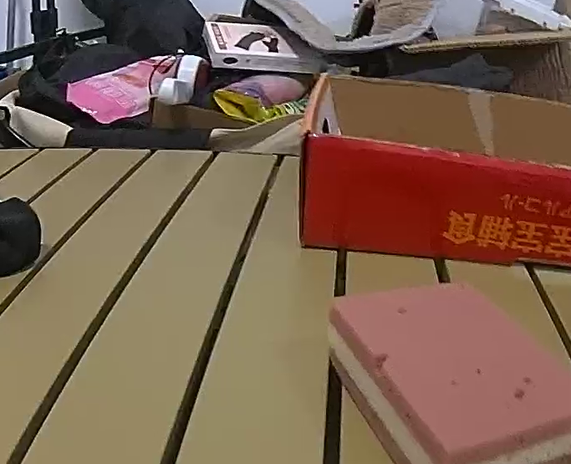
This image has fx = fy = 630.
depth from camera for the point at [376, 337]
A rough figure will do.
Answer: 24 cm
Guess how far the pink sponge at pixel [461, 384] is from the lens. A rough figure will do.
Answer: 21 cm
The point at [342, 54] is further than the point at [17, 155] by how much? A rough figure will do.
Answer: 12 cm
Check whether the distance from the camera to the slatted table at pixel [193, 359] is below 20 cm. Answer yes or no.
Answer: No
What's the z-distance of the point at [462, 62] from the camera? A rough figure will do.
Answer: 68 cm
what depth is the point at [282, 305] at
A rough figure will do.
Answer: 32 cm
